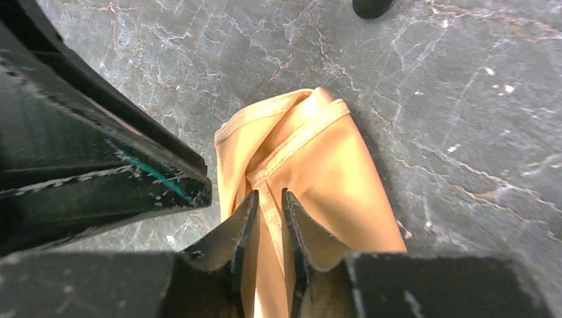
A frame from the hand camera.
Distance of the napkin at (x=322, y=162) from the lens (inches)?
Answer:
about 6.1 in
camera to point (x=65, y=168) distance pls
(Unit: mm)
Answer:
about 102 mm
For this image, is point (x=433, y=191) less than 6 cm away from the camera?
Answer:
no
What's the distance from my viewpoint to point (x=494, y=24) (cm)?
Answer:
about 13.5 cm
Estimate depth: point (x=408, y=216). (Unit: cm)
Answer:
about 14.3 cm
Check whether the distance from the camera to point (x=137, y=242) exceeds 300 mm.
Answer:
no
